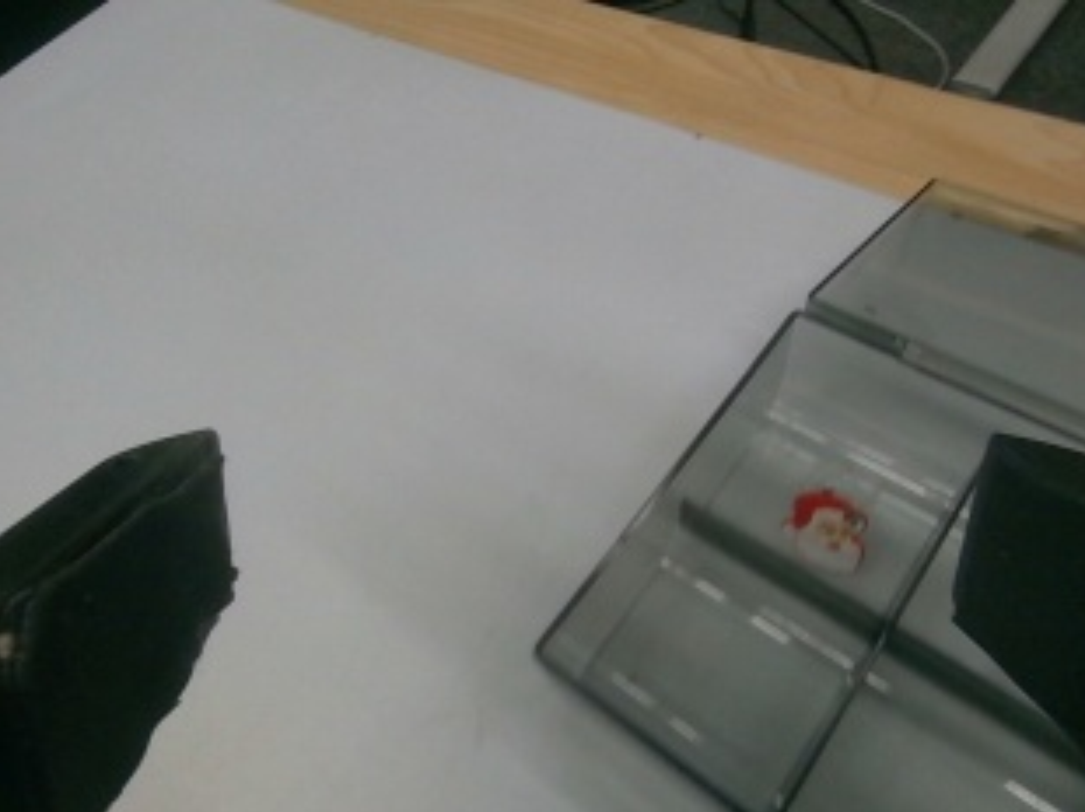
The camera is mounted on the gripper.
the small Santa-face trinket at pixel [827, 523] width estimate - 0.021 metres
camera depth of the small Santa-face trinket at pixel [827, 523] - 0.222 metres
